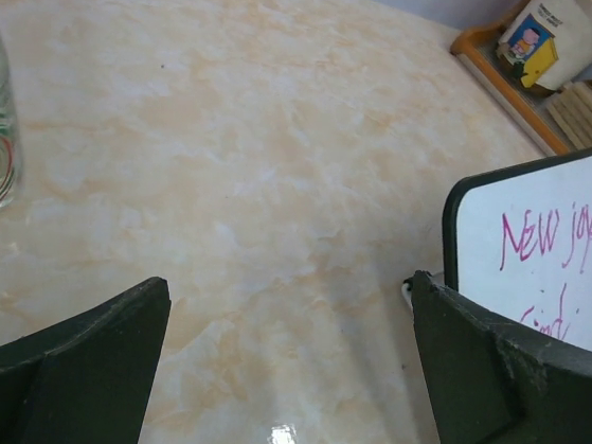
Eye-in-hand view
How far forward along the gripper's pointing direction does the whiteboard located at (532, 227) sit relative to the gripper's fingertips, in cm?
7.8 centimetres.
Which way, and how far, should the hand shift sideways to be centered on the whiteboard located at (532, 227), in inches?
Right by 5.7 inches.
